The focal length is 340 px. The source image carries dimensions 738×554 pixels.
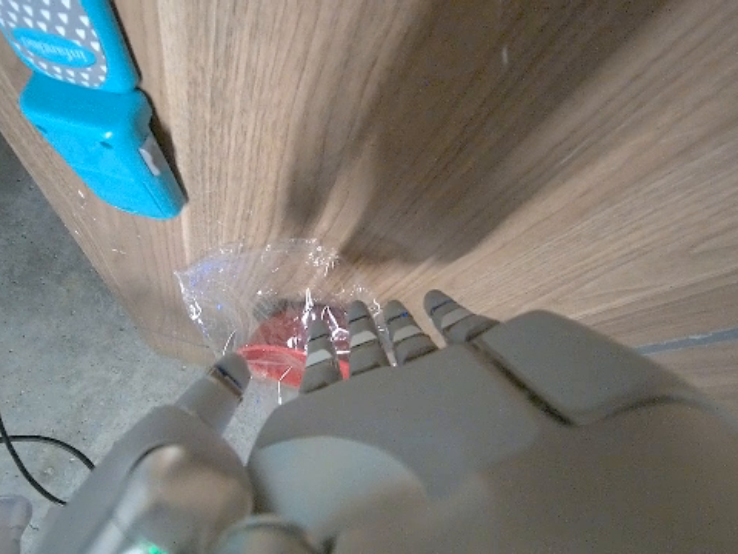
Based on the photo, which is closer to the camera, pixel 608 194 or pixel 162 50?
pixel 162 50

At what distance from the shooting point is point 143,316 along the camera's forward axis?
49.7cm

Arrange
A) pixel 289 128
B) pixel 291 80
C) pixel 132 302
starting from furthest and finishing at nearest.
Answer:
pixel 132 302, pixel 289 128, pixel 291 80

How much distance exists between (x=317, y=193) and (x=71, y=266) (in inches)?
38.21

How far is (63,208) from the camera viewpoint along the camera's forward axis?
0.253 meters

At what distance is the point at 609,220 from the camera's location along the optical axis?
188 millimetres

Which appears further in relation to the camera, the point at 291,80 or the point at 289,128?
the point at 289,128

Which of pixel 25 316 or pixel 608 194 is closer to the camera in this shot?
pixel 608 194

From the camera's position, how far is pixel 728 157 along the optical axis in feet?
0.498

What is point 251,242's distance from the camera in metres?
0.240

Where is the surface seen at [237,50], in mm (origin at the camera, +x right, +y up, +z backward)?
(-52, 81, -129)

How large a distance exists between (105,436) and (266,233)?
802mm

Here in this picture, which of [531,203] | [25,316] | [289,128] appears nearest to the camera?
[289,128]

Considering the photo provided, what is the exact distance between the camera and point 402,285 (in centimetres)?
27.5

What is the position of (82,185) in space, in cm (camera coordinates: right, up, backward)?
(-20.9, 6.2, -22.3)

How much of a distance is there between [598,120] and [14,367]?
1.088 m

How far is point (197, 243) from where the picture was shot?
267 mm

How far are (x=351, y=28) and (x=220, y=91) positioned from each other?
6.4 cm

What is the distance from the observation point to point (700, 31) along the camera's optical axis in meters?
0.116

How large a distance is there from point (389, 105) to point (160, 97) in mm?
107

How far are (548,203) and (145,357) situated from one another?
93.8 cm

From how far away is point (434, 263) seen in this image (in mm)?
242

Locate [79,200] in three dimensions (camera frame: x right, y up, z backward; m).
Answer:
(-0.230, 0.056, -0.242)
